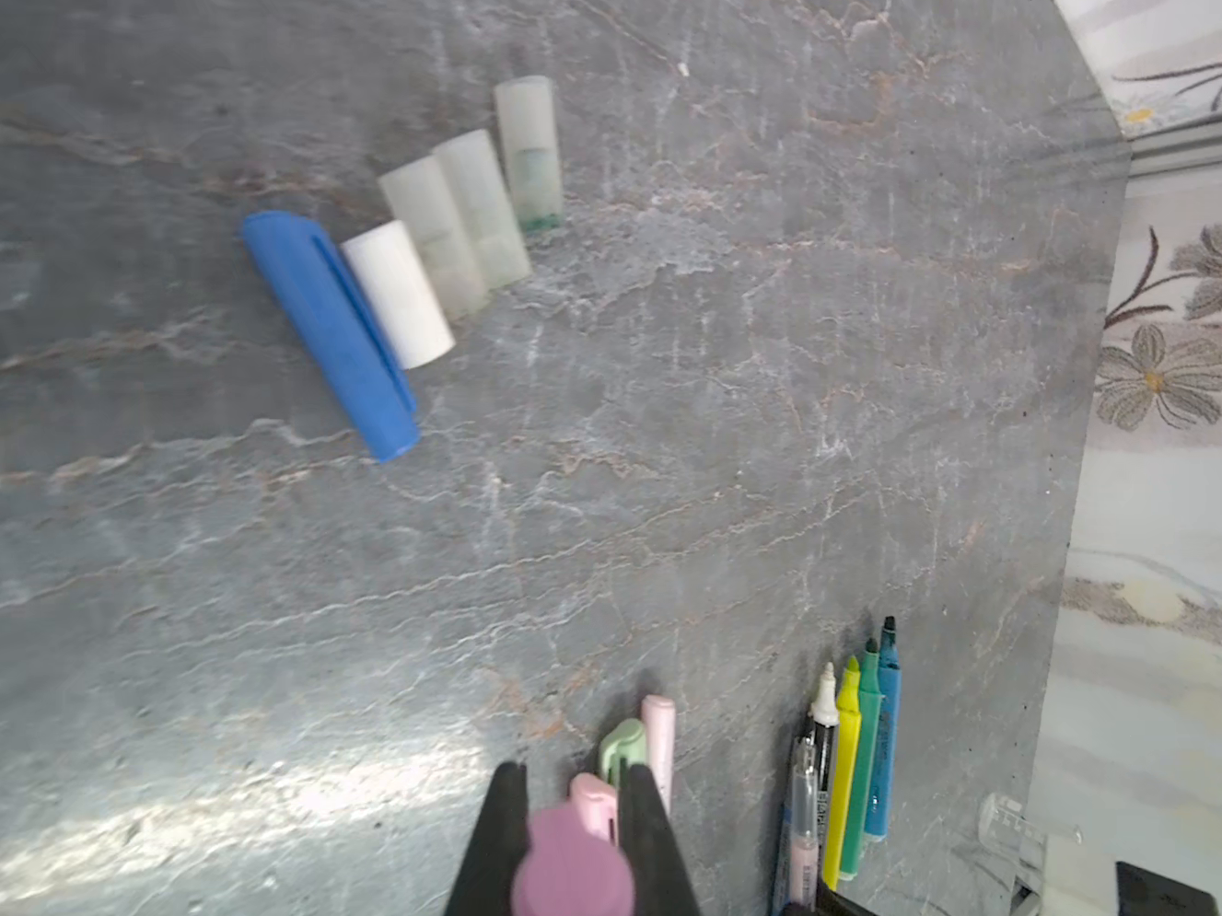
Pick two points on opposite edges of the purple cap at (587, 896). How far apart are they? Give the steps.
Real size ≈ 1.2 cm
Endpoints: (512, 893), (634, 898)
Size in the image = sqrt((634 - 512)^2 + (898 - 893)^2) = 122 px
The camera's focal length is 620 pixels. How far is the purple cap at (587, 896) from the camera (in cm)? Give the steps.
Distance = focal length * real size / size in the image = 620 * 1.2 / 122 = 6.1 cm
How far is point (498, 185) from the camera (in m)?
0.158
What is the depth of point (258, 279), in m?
0.139
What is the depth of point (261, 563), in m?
0.146
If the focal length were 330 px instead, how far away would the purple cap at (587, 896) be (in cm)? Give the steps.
Distance = focal length * real size / size in the image = 330 * 1.2 / 122 = 3.2 cm
